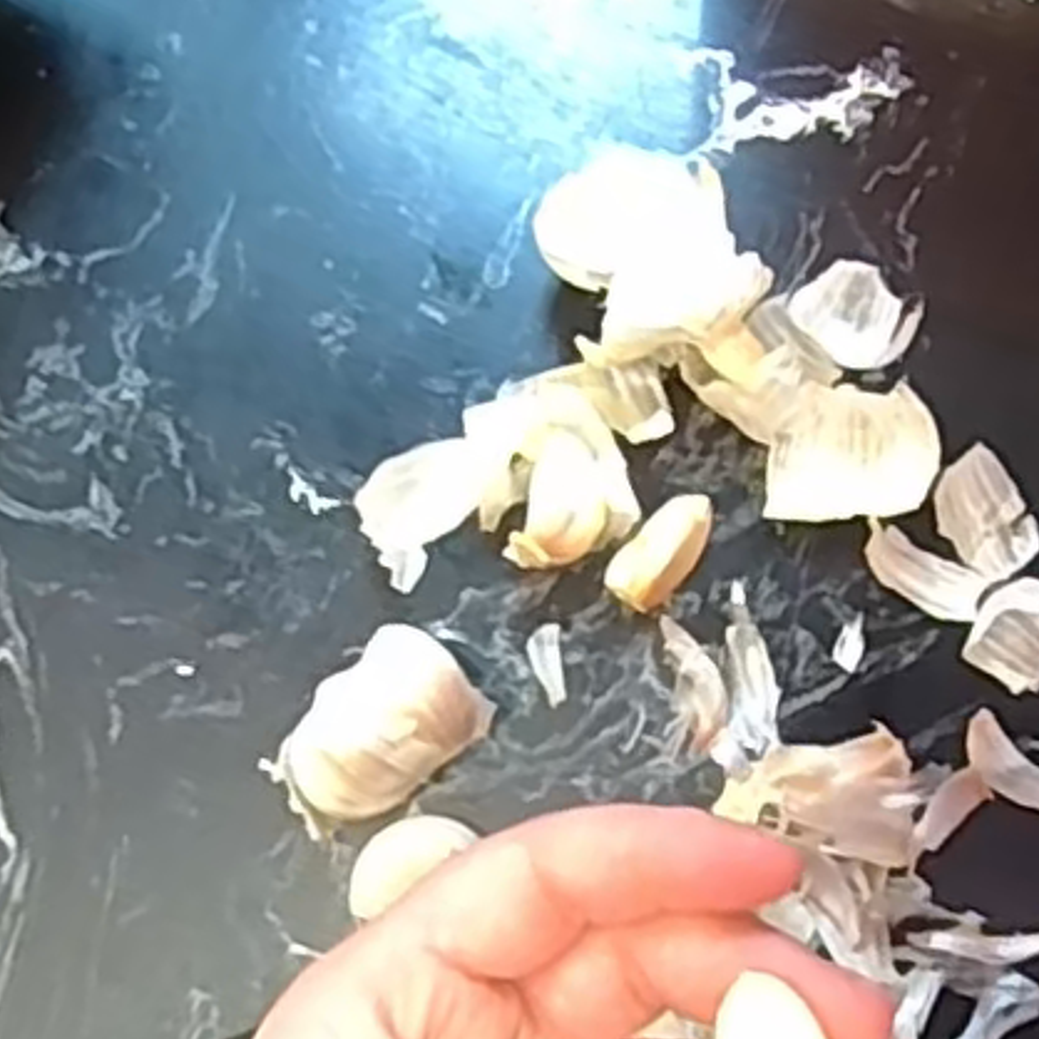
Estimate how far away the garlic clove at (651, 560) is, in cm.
32.1
